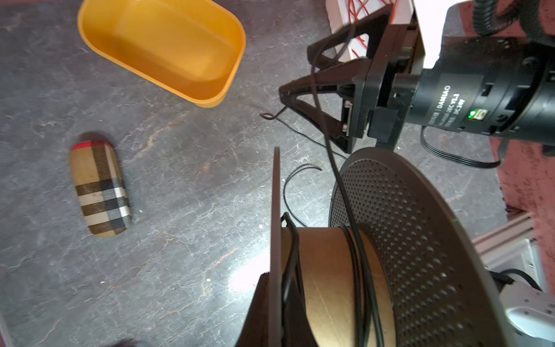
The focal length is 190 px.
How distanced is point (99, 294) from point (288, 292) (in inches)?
18.40

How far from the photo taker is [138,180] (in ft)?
1.228

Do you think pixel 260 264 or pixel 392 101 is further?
pixel 260 264

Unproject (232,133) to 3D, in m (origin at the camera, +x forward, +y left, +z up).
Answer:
(0.405, 0.089, 0.075)

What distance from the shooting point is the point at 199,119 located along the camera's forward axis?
394mm

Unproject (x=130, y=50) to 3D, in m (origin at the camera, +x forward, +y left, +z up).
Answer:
(0.369, 0.274, 0.214)

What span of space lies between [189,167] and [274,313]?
0.374 m

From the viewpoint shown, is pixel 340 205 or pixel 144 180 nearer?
pixel 340 205

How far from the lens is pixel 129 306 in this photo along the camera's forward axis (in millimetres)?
370

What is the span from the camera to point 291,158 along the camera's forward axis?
1.399 feet

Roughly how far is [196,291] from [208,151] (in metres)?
0.264

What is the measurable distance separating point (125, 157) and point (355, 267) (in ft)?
1.403

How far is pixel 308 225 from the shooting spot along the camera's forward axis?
43.2 centimetres

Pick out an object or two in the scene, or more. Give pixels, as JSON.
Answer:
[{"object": "cable", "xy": [339, 180]}]

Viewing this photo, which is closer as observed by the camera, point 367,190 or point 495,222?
point 367,190

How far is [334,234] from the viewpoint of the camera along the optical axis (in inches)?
5.25

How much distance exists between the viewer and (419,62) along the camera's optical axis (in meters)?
0.122

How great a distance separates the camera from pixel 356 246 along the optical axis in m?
0.123
